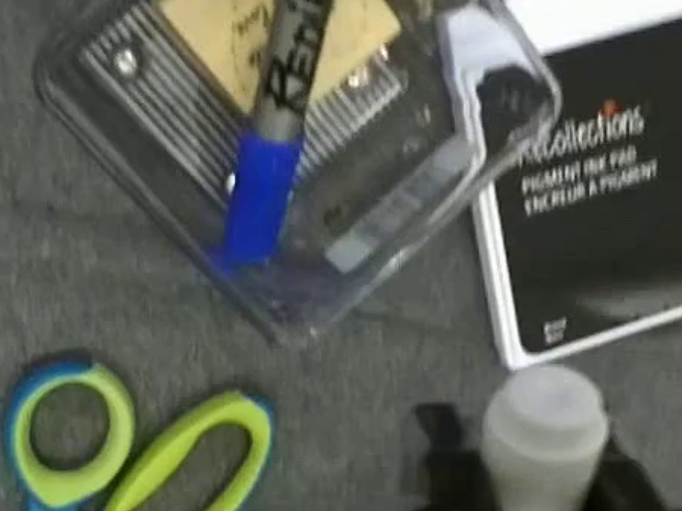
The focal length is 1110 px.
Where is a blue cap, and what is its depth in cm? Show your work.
Position in the image: (270, 158)
Endpoints: (250, 263), (271, 142)
Apparent span = √((271 - 250)² + (263 - 142)²) = 123 px
Actual span ≈ 3.6 cm
Depth = focal length · actual span / apparent span = 1110 · 3.6 / 123 = 32.5 cm
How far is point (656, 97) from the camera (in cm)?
36.8
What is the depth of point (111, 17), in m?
0.285
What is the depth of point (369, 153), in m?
0.336
